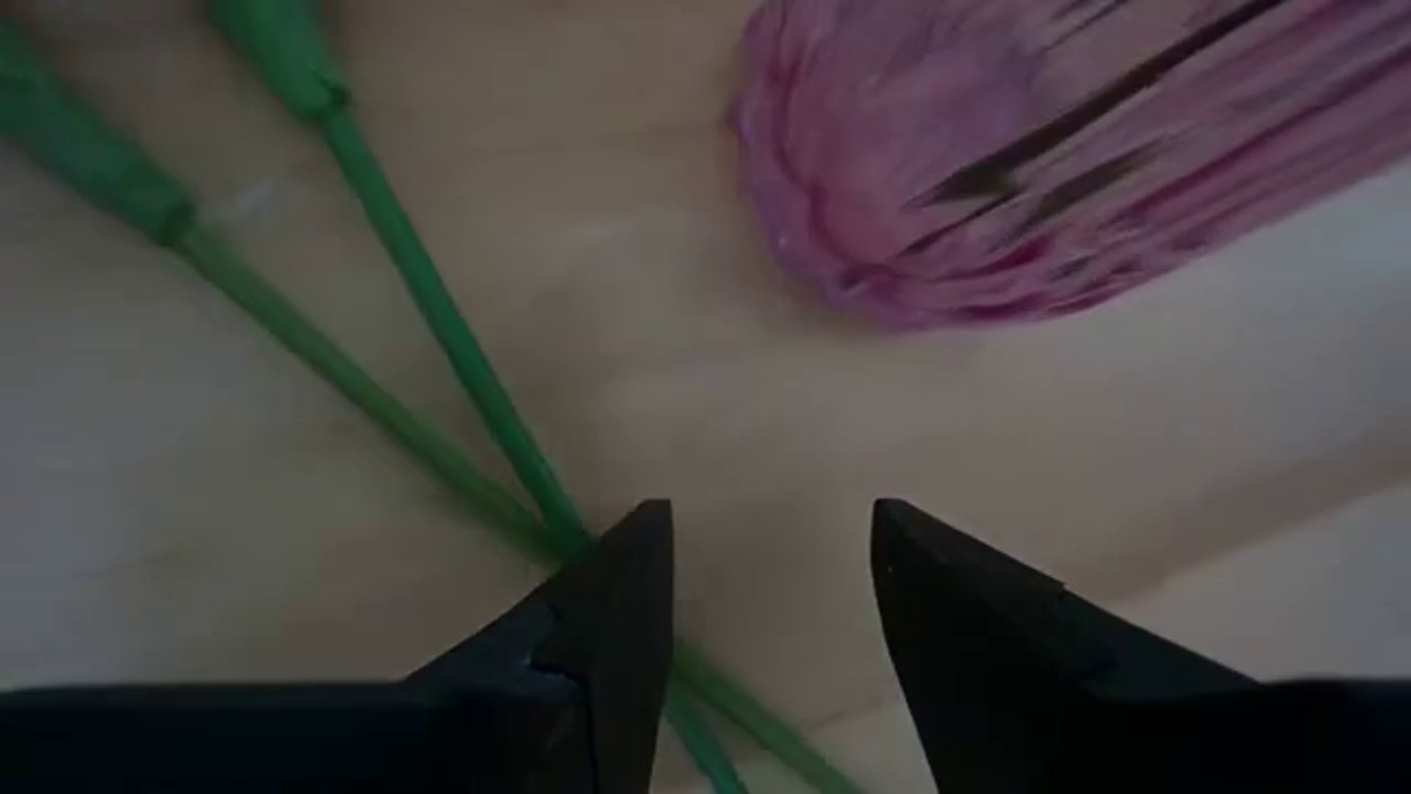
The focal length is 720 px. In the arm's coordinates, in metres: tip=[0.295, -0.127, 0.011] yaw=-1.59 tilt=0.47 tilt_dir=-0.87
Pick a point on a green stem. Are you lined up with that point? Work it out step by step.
Green stem: pixel (530, 477)
Going straight down, the gripper lands at: (718, 501)
Gap right in the picture: about -0.034 m
Gap up in the picture: about 0.006 m
Picture right, in the arm's axes = (cos(yaw), sin(yaw)) = (cos(-1.59), sin(-1.59)) = (-0.019, -1.000)
Picture up, in the arm's axes = (-sin(yaw), cos(yaw)) = (1.000, -0.019)
Move = gap right * picture right + gap up * picture up = -0.034 * (-0.019, -1.000) + 0.006 * (1.000, -0.019) = (0.007, 0.034) m
Target = tip + move = (0.295, -0.127) + (0.007, 0.034) = (0.302, -0.093) m
Length of the move = sqrt(0.007^2 + 0.034^2) = 0.035 m
Lined up (within 0.02 m)? 0.035 >= 0.02, so no
